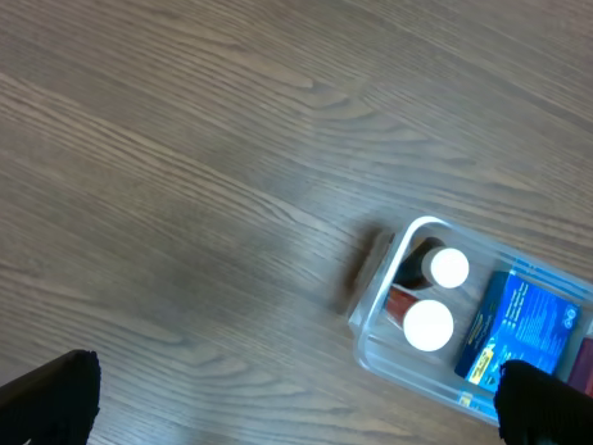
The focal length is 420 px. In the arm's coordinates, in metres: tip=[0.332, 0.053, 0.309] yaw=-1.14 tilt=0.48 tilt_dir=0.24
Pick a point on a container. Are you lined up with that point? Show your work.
Container: at (421, 369)
Going straight down, the gripper lands at: (262, 266)
Error right in the image: about 0.160 m
Error up in the image: about -0.103 m
Image right, in the arm's axes = (cos(yaw), sin(yaw)) = (cos(-1.14), sin(-1.14)) = (0.418, -0.909)
Image up, in the arm's axes = (-sin(yaw), cos(yaw)) = (0.909, 0.418)
Move = error right * image right + error up * image up = 0.160 * (0.418, -0.909) + (-0.103) * (0.909, 0.418) = (-0.027, -0.188) m
New position = tip + move = (0.332, 0.053) + (-0.027, -0.188) = (0.305, -0.135) m
Length of the move = sqrt((-0.027)^2 + (-0.188)^2) = 0.190 m
Lined up (within 0.02 m)? 0.190 >= 0.02, so no
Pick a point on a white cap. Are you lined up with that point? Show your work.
White cap: at (428, 318)
Going straight down, the gripper lands at: (262, 266)
Error right in the image: about 0.107 m
Error up in the image: about -0.024 m
Image right, in the arm's axes = (cos(yaw), sin(yaw)) = (cos(-1.14), sin(-1.14)) = (0.418, -0.909)
Image up, in the arm's axes = (-sin(yaw), cos(yaw)) = (0.909, 0.418)
Move = error right * image right + error up * image up = 0.107 * (0.418, -0.909) + (-0.024) * (0.909, 0.418) = (0.023, -0.107) m
New position = tip + move = (0.332, 0.053) + (0.023, -0.107) = (0.355, -0.054) m
Length of the move = sqrt(0.023^2 + (-0.107)^2) = 0.109 m
Lined up (within 0.02 m)? 0.109 >= 0.02, so no
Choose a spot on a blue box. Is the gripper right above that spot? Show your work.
Blue box: at (524, 322)
Going straight down, the gripper lands at: (262, 266)
Error right in the image: about 0.247 m
Error up in the image: about -0.049 m
Image right, in the arm's axes = (cos(yaw), sin(yaw)) = (cos(-1.14), sin(-1.14)) = (0.418, -0.909)
Image up, in the arm's axes = (-sin(yaw), cos(yaw)) = (0.909, 0.418)
Move = error right * image right + error up * image up = 0.247 * (0.418, -0.909) + (-0.049) * (0.909, 0.418) = (0.059, -0.245) m
New position = tip + move = (0.332, 0.053) + (0.059, -0.245) = (0.391, -0.192) m
Length of the move = sqrt(0.059^2 + (-0.245)^2) = 0.252 m
Lined up (within 0.02 m)? 0.252 >= 0.02, so no
